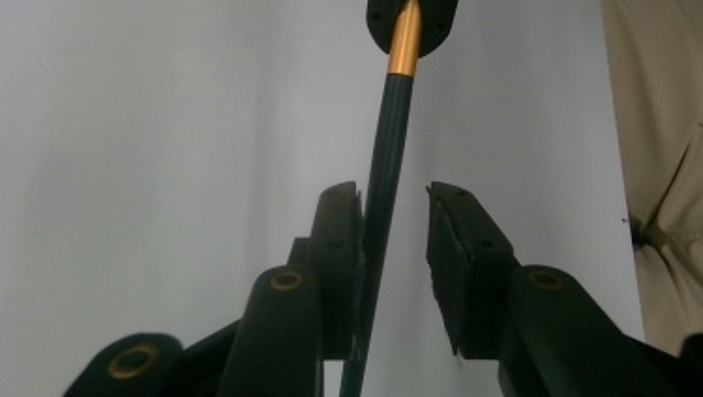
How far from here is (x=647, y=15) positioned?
303 mm

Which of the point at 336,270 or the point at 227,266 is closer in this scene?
the point at 336,270

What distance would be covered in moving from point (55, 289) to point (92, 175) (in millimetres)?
53

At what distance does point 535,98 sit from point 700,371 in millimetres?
178

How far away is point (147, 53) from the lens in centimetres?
21.2

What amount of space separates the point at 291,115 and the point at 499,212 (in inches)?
4.39

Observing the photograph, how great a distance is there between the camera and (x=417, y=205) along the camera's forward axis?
0.19 m

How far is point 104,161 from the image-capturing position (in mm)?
195

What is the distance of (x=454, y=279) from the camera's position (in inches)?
3.21

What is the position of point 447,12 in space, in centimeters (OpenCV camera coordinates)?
(2.3, -4.5, 9.6)

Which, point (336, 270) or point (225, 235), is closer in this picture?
point (336, 270)

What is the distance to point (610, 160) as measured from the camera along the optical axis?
20.1 centimetres

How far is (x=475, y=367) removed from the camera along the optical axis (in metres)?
0.17

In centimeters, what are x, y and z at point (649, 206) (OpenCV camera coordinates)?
(25.4, 0.7, 34.2)

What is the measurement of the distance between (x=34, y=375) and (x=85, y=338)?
0.02 metres

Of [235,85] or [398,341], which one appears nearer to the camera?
[398,341]

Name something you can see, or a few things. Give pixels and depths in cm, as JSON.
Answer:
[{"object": "dark brush", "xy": [388, 154], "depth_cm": 9.5}]

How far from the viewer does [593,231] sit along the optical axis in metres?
0.19
